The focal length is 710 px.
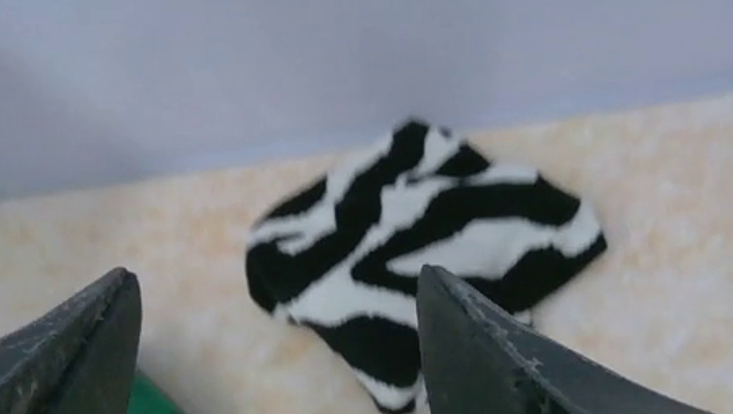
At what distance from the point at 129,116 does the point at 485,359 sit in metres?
0.798

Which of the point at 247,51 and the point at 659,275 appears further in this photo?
the point at 247,51

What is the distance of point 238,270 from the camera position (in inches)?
29.16

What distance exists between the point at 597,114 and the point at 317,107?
291 millimetres

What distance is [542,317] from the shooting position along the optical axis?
23.82 inches

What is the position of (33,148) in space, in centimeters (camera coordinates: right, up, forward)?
(-44.6, 7.8, 89.6)

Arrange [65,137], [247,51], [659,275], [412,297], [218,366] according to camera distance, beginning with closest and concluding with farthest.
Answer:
1. [412,297]
2. [659,275]
3. [218,366]
4. [247,51]
5. [65,137]

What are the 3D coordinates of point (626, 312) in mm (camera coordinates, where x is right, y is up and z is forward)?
(205, -84, 586)

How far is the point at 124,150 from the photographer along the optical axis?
0.878m

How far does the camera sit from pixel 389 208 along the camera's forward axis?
63.8cm

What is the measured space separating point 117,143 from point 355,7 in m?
0.379

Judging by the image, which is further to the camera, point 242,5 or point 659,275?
point 242,5

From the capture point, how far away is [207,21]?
706 mm

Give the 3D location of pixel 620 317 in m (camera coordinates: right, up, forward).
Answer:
(0.200, -0.088, 0.585)

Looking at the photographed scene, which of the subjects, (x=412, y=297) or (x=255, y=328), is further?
(x=255, y=328)

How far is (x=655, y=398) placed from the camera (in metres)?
0.087

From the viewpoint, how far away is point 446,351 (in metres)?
0.126

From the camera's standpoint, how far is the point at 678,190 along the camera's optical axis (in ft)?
2.101

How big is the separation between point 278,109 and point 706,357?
0.480m

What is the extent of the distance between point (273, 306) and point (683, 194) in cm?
37.7

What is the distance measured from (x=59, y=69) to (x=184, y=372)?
38.3cm

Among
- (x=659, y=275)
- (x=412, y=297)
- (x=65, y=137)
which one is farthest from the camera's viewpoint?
(x=65, y=137)

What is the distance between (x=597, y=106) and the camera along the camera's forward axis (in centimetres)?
72.7
